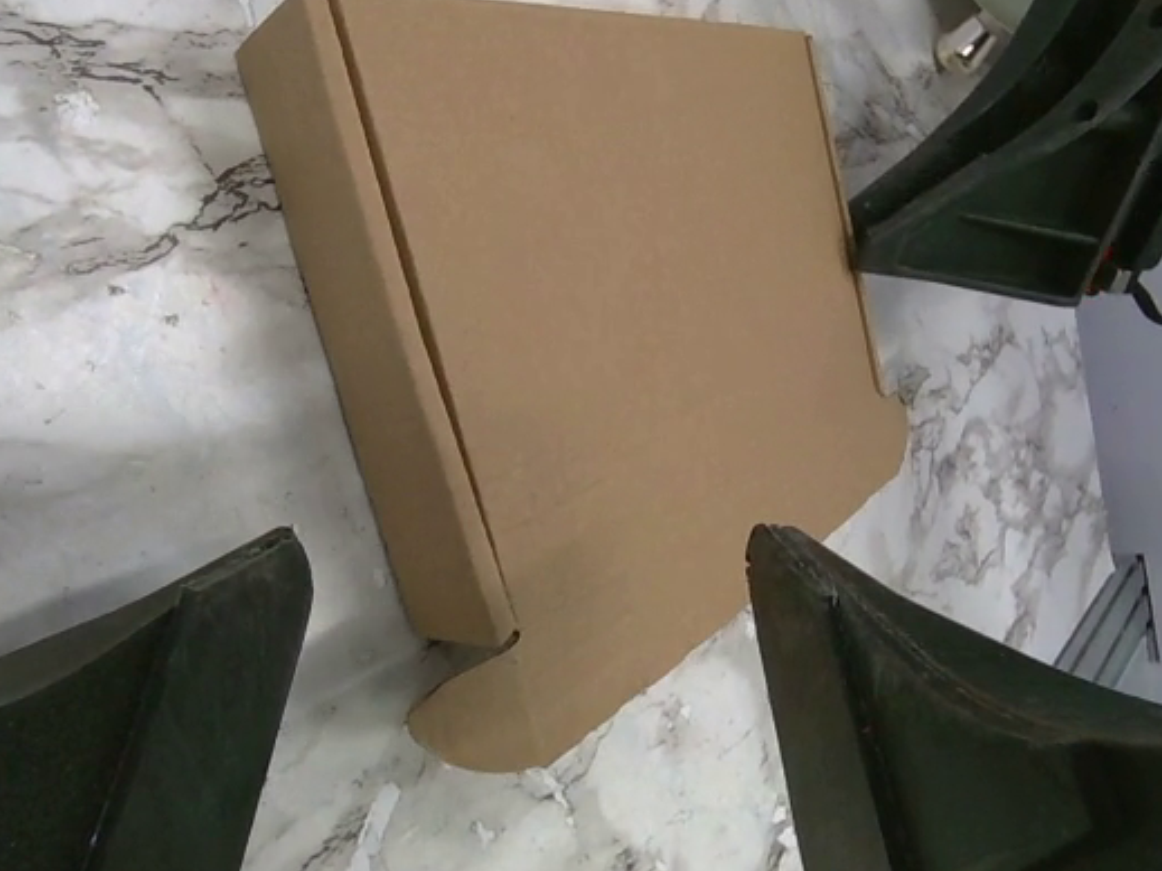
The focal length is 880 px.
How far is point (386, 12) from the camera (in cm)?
17.0
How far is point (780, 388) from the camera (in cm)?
26.3
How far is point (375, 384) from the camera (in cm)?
17.9
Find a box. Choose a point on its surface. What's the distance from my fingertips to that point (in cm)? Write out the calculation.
Where the fingertips would meet: at (527, 546), depth: about 14.9 cm
Box: at (565, 218), depth: about 20.0 cm
Ahead = object depth - fingertip depth = 20.0 - 14.9 = 5.1 cm
Right of the fingertips: about 0.6 cm
Down from the fingertips: about -6.8 cm
Total distance = sqrt(ahead^2 + right^2 + down^2) = sqrt(5.1^2 + 0.6^2 + (-6.8)^2) = 8.5 cm
